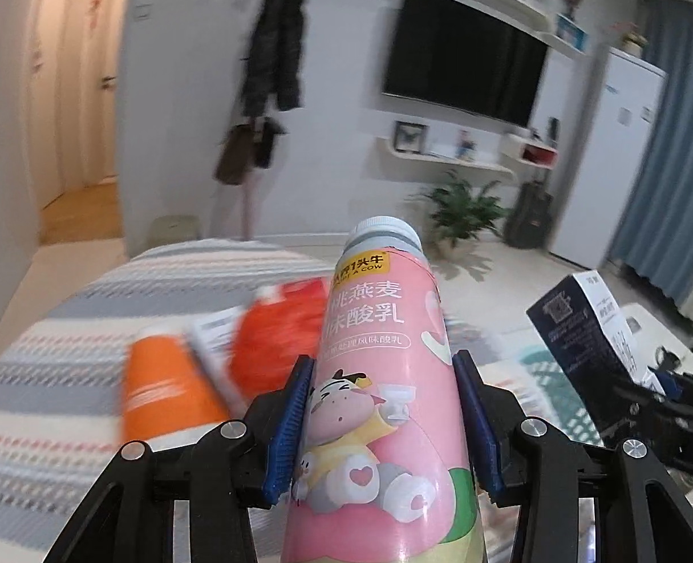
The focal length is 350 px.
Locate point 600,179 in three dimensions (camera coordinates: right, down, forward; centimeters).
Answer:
(175.4, -71.6, 191.2)

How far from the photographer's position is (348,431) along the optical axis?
0.261 ft

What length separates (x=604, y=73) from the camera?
1.58 metres

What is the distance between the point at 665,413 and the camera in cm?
9.9

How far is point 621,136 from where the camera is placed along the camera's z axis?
66.61 inches

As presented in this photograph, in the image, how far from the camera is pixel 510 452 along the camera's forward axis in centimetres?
7.0

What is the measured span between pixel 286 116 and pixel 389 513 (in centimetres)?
177.2

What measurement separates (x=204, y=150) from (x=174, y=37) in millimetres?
605

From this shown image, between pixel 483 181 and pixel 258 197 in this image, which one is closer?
pixel 258 197

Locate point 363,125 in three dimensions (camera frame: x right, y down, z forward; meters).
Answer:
(0.073, -0.818, 1.724)

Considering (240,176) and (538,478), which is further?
(240,176)

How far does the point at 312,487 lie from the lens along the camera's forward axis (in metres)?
0.07

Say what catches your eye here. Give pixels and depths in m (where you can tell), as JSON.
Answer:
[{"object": "orange plastic bag", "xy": [278, 337], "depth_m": 0.230}, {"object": "orange paper cup", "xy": [163, 388], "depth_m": 0.217}, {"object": "striped woven cloth", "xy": [32, 411]}, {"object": "pink yogurt bottle", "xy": [380, 411], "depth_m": 0.082}]

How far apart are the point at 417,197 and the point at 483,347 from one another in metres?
1.81

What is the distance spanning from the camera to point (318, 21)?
1.34 m

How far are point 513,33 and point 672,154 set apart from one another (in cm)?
151.4

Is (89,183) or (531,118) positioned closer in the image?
(531,118)

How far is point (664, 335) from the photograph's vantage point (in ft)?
3.19
